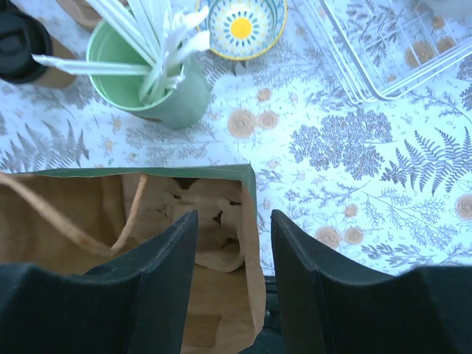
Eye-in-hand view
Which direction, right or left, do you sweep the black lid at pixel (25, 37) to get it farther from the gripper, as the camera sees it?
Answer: Left.
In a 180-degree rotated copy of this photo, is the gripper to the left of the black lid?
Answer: Yes.
